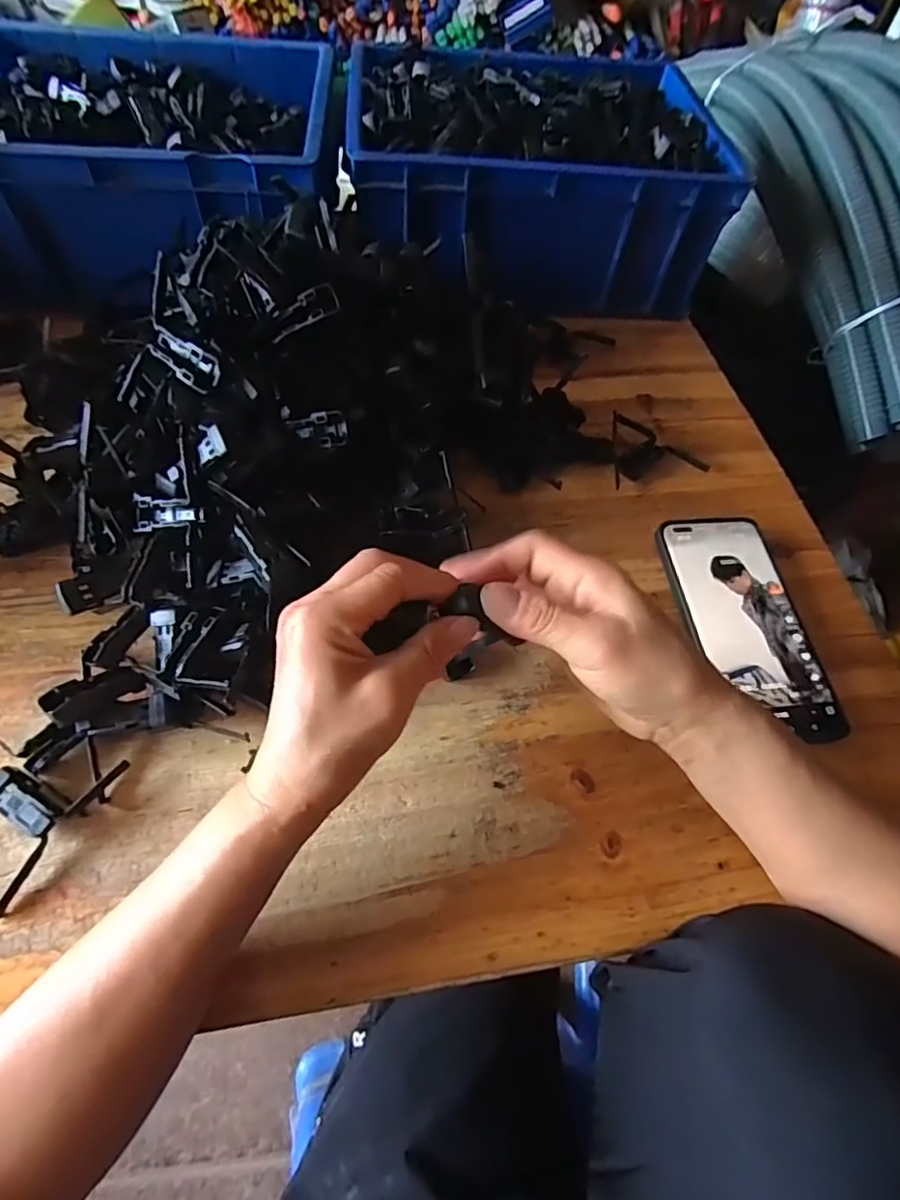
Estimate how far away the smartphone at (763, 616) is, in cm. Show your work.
Edges: (704, 518), (809, 743)
Real size parallel to the image plane ≈ 16.6 cm
Size in the image = √((809 − 704)² + (743 − 518)²) = 248 px
Focal length ≈ 570 px
Depth = focal length × real size ÷ size in the image = 570 × 16.6 ÷ 248 = 38.2 cm
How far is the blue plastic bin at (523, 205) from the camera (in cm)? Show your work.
Edges: (346, 156), (752, 184)
Real size parallel to the image plane ≈ 40.4 cm
Size in the image = √((752 − 346)² + (184 − 156)²) = 407 px
Depth = focal length × real size ÷ size in the image = 570 × 40.4 ÷ 407 = 56.6 cm
